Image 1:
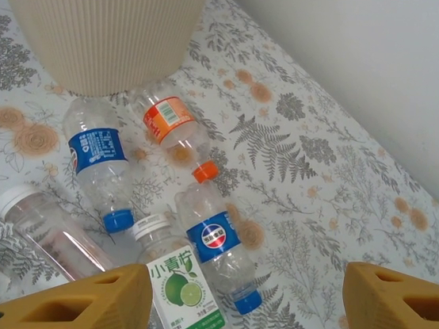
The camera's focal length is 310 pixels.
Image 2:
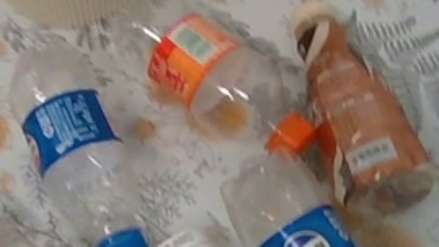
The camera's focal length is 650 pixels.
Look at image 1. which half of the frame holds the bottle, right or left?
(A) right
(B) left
(B) left
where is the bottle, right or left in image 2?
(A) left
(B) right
(A) left
